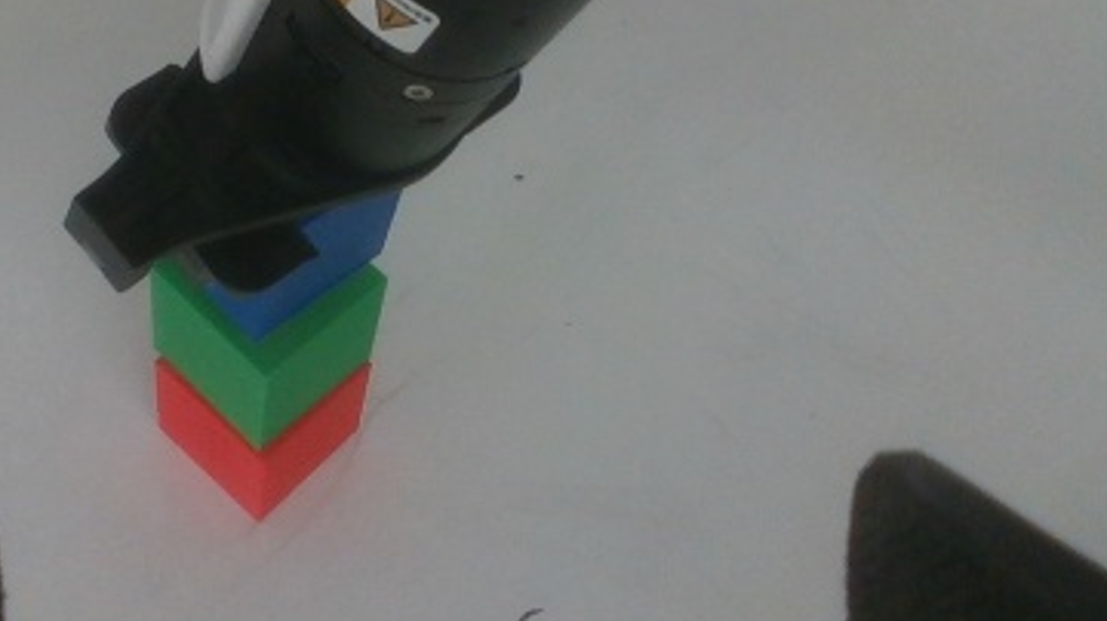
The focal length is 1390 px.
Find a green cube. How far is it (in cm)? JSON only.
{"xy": [269, 376], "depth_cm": 38.8}
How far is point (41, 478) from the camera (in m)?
0.491
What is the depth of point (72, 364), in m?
0.517
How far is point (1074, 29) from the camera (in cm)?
64.4
